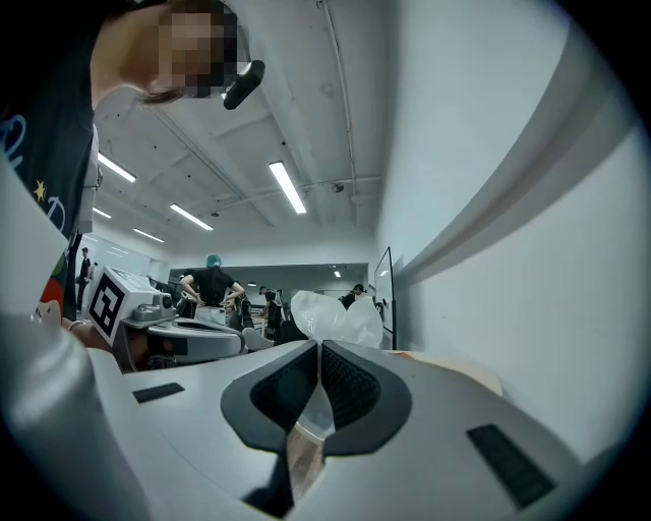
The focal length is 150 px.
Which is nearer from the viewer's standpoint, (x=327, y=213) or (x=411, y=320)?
(x=411, y=320)

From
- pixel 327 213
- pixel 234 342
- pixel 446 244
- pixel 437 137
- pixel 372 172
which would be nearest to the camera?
pixel 234 342

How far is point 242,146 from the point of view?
2014 mm

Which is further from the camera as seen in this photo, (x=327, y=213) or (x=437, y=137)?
(x=327, y=213)

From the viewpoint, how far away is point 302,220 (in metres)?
4.25

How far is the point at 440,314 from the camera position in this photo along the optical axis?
101.5cm

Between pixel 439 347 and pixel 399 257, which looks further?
pixel 399 257

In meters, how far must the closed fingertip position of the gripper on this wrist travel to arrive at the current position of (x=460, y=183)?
0.89

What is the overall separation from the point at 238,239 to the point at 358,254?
370.0 cm

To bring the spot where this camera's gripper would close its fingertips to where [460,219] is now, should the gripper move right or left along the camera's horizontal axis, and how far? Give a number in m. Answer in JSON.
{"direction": "right", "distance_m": 0.704}

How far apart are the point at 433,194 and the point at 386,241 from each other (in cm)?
162.4

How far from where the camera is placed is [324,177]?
2.66m

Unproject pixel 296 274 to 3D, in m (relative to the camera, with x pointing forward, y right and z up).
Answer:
(5.666, -1.055, -0.396)

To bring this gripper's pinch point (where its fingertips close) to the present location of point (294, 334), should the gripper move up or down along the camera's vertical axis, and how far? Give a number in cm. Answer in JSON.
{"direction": "down", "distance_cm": 79.7}

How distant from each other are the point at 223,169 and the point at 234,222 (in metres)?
2.31

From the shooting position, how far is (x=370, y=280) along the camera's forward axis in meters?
3.57

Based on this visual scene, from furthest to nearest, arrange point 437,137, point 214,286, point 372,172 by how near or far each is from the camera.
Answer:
point 372,172, point 214,286, point 437,137

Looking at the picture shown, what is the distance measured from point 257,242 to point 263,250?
14.24 inches

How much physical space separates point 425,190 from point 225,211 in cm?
468.4

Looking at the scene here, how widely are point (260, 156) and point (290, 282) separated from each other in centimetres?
425.5

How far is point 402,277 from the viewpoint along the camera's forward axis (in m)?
2.04

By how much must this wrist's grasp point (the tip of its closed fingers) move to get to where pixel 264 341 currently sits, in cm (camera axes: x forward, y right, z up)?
(165.2, -75.0, -93.1)

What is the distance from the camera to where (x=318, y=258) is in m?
3.93

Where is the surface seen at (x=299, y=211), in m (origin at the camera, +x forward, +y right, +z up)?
(2.871, -0.489, 1.018)

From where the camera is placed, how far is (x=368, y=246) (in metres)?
3.75

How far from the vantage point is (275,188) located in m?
3.06

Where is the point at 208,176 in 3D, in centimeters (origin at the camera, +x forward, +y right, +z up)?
(264.5, -257.6, 192.5)
